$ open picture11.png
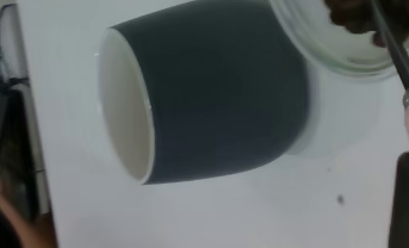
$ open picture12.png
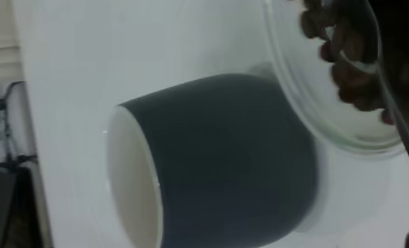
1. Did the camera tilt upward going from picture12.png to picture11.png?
No.
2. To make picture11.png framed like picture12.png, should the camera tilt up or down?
Up.
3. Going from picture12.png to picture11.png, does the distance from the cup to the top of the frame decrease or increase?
Decrease.
